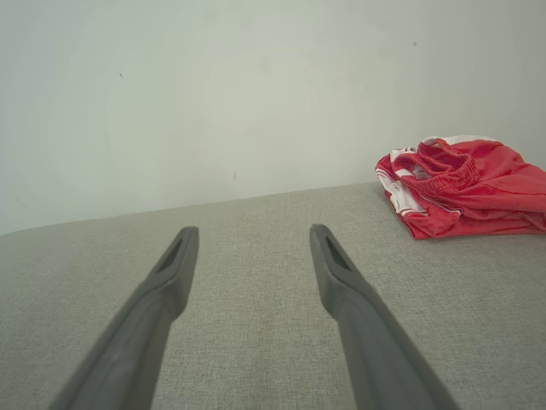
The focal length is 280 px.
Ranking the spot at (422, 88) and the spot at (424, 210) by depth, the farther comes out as the spot at (422, 88).
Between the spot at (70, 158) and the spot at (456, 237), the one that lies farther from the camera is the spot at (70, 158).
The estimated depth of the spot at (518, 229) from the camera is 29.3 cm.
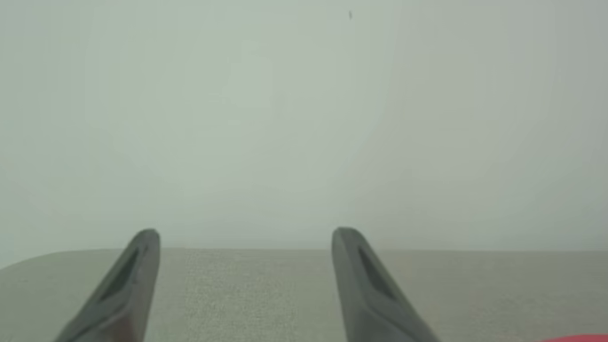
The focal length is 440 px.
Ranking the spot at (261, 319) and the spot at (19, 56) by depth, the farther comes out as the spot at (19, 56).
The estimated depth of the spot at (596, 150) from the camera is 65.6 cm.
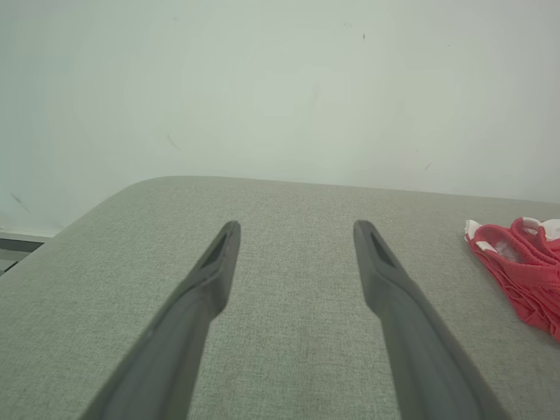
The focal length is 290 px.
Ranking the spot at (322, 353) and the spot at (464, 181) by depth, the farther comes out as the spot at (464, 181).
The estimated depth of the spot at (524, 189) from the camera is 62.6 cm.
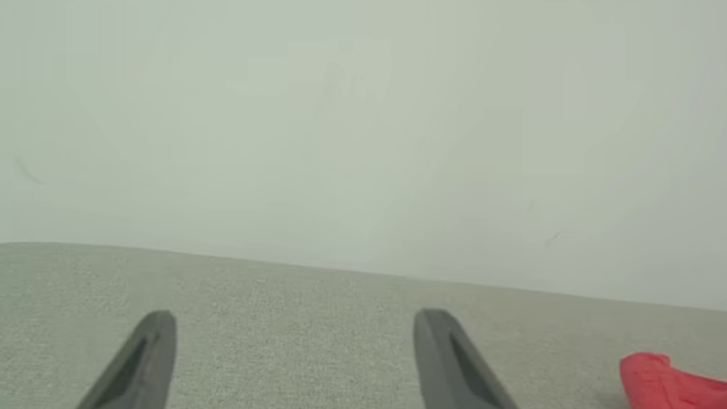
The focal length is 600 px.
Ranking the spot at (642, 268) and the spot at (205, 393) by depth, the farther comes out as the spot at (642, 268).
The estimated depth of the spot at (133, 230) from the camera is 64.7 cm.
